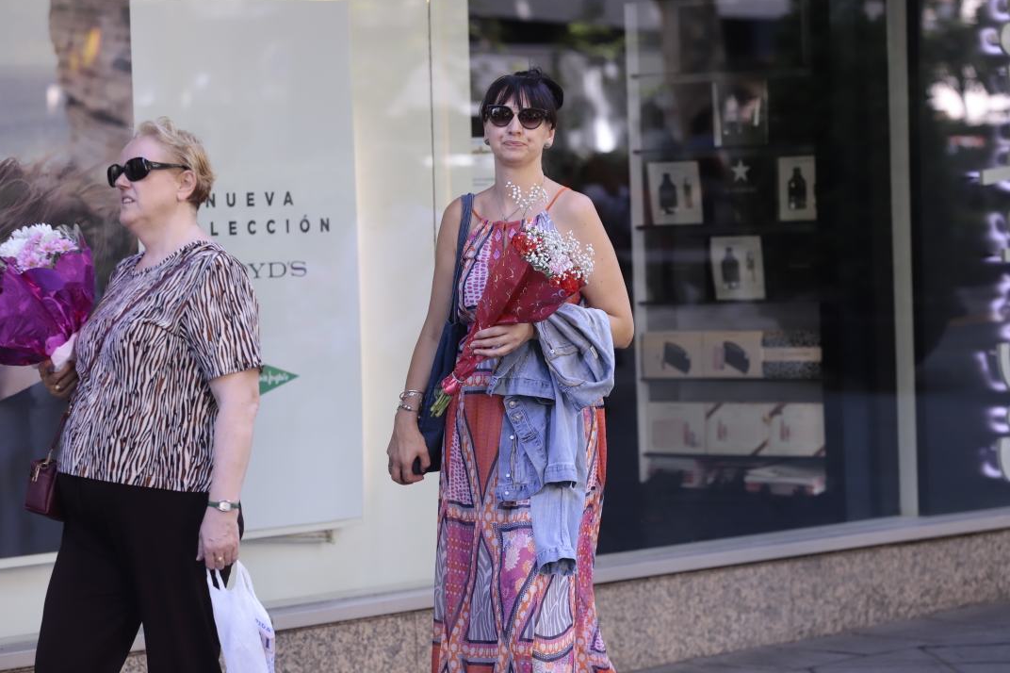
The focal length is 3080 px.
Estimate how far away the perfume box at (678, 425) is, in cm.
1487.5
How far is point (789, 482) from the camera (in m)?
14.48
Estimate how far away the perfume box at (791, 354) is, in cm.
1475.8
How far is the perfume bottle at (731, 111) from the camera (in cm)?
1478.1
